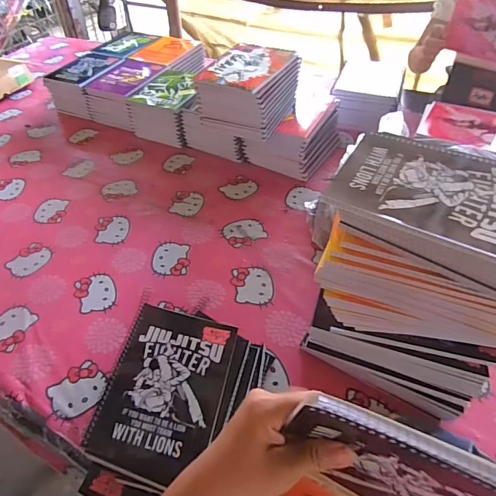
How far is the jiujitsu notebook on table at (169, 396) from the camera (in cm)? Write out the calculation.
Edge pixels: (202, 318), (132, 479)
Actual size ≈ 22.7 cm
Size in the image = √((202 - 132)² + (479 - 318)²) = 176 px
Focal length ≈ 400 px
Distance = focal length × actual size / size in the image = 400 × 22.7 / 176 = 51.6 cm
